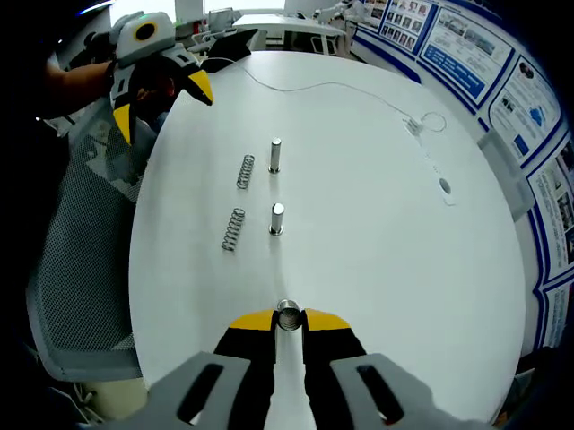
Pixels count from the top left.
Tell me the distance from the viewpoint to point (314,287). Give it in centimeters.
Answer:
I'd say 21.1 centimeters.
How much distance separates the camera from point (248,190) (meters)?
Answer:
0.252 meters.
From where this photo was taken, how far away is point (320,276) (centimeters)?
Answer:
It's about 21.7 centimeters away.
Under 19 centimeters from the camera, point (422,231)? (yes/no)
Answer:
no
